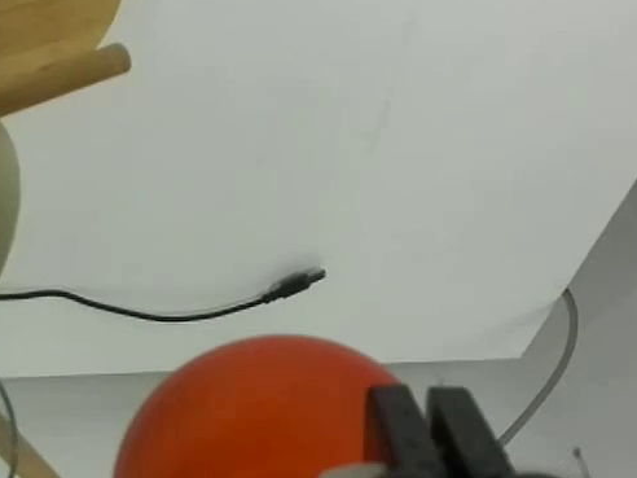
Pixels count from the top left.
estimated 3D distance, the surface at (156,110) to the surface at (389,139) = 13.5 centimetres
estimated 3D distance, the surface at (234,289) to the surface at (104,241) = 9.8 centimetres
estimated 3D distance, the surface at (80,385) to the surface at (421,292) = 24.5 centimetres
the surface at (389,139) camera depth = 54.8 centimetres
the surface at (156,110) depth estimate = 49.5 centimetres
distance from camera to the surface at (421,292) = 65.8 centimetres
